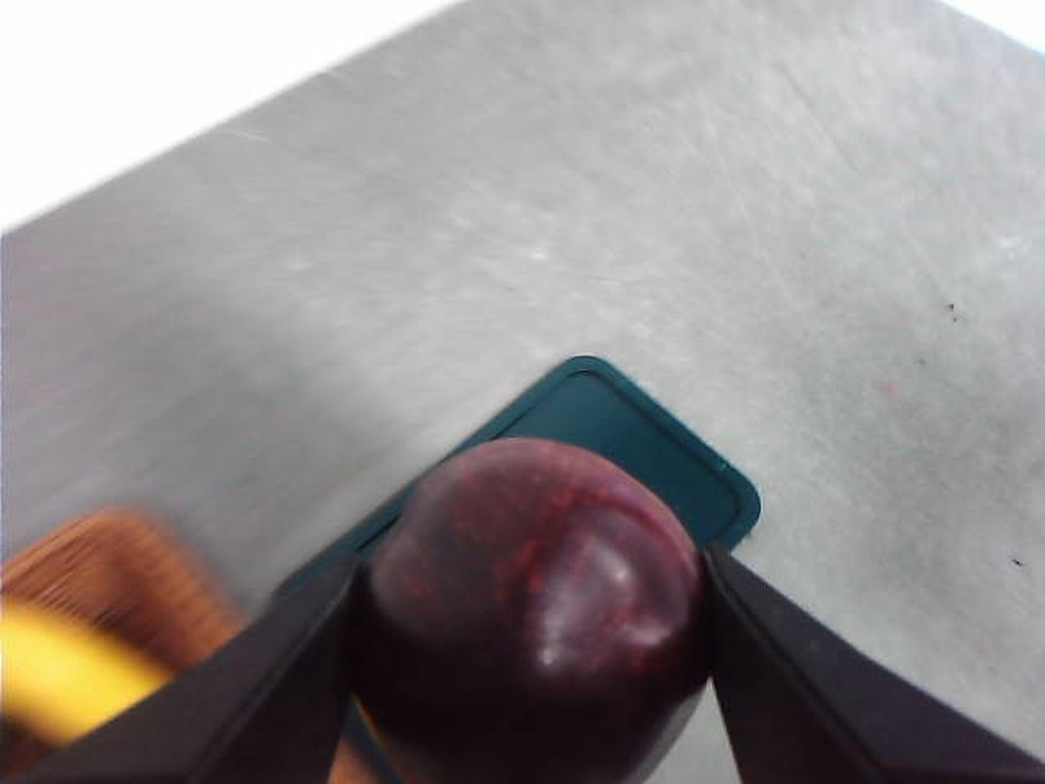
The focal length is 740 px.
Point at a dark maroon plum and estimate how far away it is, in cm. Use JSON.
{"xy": [531, 645], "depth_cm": 9.7}
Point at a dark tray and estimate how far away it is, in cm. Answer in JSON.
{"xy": [585, 404], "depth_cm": 50.0}
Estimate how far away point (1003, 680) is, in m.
0.425
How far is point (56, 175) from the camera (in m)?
0.548
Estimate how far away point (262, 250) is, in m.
0.555
